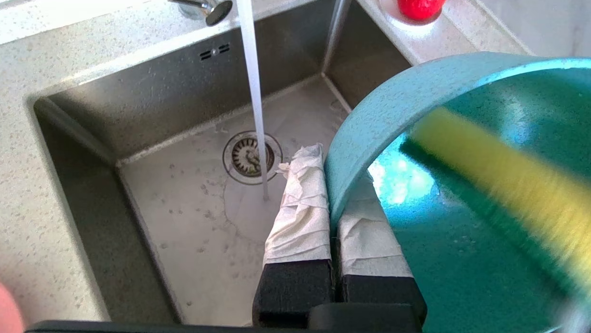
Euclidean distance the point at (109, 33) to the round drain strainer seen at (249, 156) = 30.3 cm
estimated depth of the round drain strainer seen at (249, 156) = 62.1 cm
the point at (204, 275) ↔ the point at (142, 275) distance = 10.4 cm
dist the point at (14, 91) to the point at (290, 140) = 42.9 cm
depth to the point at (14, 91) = 38.4 cm
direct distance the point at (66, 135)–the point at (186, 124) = 20.6 cm
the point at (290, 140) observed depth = 64.1 cm
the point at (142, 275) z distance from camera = 45.1 cm
